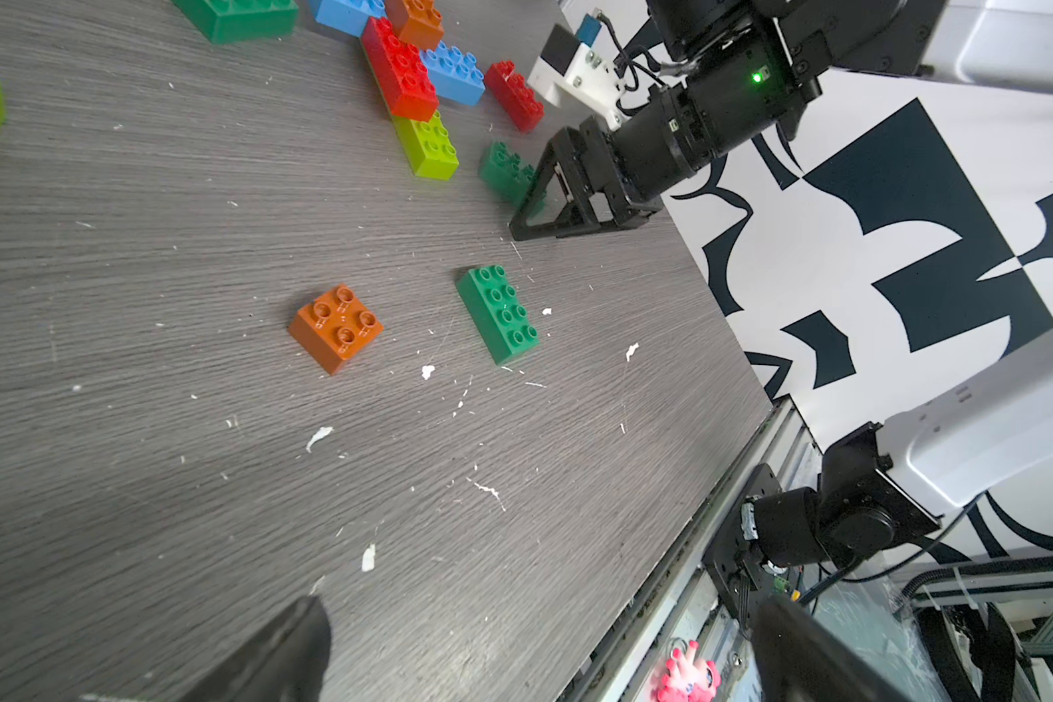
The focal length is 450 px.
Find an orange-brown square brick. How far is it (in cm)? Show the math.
Position in the image: (332, 327)
Opposite edges: (308, 351), (360, 301)
Size in the image = √((360 - 308)² + (351 - 301)²) = 72 px
Actual size ≈ 3.6 cm
Depth = focal length × actual size / size in the image = 450 × 3.6 / 72 = 22.5 cm
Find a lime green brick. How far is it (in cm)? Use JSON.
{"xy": [425, 139], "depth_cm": 33.6}
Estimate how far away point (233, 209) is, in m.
0.238
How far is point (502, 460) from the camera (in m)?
0.291
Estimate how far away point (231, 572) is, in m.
0.178
